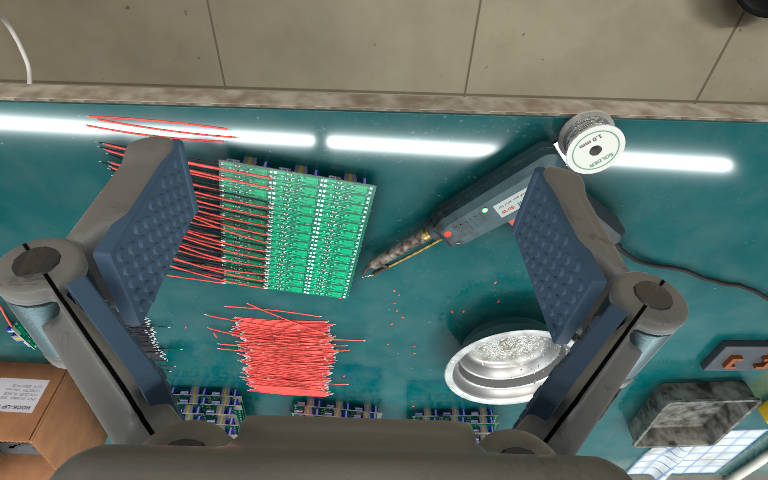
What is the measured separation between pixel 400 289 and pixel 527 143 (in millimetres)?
220

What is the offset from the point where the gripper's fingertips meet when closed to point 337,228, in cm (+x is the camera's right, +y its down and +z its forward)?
(-3.9, 0.5, 31.2)

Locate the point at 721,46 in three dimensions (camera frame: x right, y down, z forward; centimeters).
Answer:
(80.1, -45.9, 109.3)

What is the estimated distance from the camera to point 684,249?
1.621 ft

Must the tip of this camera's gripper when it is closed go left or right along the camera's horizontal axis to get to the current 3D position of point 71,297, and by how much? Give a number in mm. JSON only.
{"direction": "left", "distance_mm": 53}

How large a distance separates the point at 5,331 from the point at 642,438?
0.953m

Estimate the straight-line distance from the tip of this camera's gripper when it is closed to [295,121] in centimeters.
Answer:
26.9

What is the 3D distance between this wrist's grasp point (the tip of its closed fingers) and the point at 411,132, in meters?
0.269

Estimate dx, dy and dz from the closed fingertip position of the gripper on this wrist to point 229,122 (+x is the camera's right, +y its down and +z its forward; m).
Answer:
(-0.122, -0.082, 0.247)

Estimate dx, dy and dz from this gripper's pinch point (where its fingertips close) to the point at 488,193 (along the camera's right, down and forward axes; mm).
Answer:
(98, -25, 267)

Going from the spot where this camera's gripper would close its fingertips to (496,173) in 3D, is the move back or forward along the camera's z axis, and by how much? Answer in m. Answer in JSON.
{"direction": "forward", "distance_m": 0.272}

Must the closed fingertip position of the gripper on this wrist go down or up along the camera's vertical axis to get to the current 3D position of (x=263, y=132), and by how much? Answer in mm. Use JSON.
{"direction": "up", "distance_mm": 75}

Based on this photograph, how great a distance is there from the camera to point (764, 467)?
0.929 metres

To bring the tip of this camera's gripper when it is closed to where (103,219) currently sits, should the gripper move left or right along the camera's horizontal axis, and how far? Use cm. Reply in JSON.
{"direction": "left", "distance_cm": 5.2}

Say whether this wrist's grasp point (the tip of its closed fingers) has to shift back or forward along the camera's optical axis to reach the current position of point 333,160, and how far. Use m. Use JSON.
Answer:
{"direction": "forward", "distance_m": 0.274}

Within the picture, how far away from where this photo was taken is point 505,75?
113.4 centimetres

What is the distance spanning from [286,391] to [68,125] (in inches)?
17.98

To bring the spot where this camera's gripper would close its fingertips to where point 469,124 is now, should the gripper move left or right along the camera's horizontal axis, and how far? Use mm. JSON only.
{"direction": "right", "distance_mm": 78}

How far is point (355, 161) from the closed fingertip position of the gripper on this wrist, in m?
0.281

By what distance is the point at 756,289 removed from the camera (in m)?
0.539
